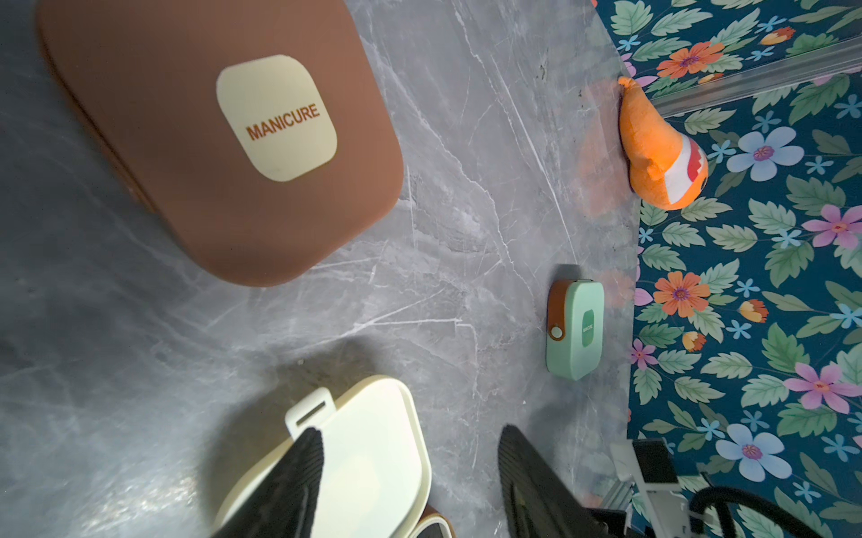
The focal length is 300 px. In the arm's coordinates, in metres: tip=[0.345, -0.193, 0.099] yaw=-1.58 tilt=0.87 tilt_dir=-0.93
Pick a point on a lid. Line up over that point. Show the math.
Lid: at (375, 483)
Going straight down, the gripper lands at: (306, 376)
Offset right in the image: about 0.038 m
Offset up in the image: about -0.065 m
Image right, in the arm's axes = (cos(yaw), sin(yaw)) = (cos(-1.58), sin(-1.58)) = (-0.009, -1.000)
Image up, in the arm's axes = (-sin(yaw), cos(yaw)) = (1.000, -0.009)
Move = offset right * image right + offset up * image up = 0.038 * (-0.009, -1.000) + (-0.065) * (1.000, -0.009) = (-0.065, -0.037) m
Target = tip + move = (0.345, -0.193) + (-0.065, -0.037) = (0.280, -0.230) m
Length of the move = sqrt((-0.065)^2 + (-0.037)^2) = 0.075 m
Lined up before moving (within 0.02 m)? 0.075 >= 0.02, so no
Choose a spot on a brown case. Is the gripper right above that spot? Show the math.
Brown case: at (136, 57)
Going straight down, the gripper lands at: (306, 376)
Offset right in the image: about -0.066 m
Offset up in the image: about 0.111 m
Image right, in the arm's axes = (cos(yaw), sin(yaw)) = (cos(-1.58), sin(-1.58)) = (-0.009, -1.000)
Image up, in the arm's axes = (-sin(yaw), cos(yaw)) = (1.000, -0.009)
Move = offset right * image right + offset up * image up = -0.066 * (-0.009, -1.000) + 0.111 * (1.000, -0.009) = (0.112, 0.065) m
Target = tip + move = (0.345, -0.193) + (0.112, 0.065) = (0.457, -0.128) m
Length of the move = sqrt(0.112^2 + 0.065^2) = 0.129 m
Lined up (within 0.02 m)? 0.129 >= 0.02, so no
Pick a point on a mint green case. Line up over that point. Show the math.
Mint green case: at (573, 353)
Going straight down, the gripper lands at: (306, 376)
Offset right in the image: about 0.290 m
Offset up in the image: about -0.034 m, after correcting for the viewing angle (in raw pixels, the point is above the landing spot)
Image right, in the arm's axes = (cos(yaw), sin(yaw)) = (cos(-1.58), sin(-1.58)) = (-0.009, -1.000)
Image up, in the arm's axes = (-sin(yaw), cos(yaw)) = (1.000, -0.009)
Move = offset right * image right + offset up * image up = 0.290 * (-0.009, -1.000) + (-0.034) * (1.000, -0.009) = (-0.037, -0.290) m
Target = tip + move = (0.345, -0.193) + (-0.037, -0.290) = (0.308, -0.483) m
Length of the move = sqrt((-0.037)^2 + (-0.290)^2) = 0.292 m
Lined up before moving (within 0.02 m)? 0.292 >= 0.02, so no
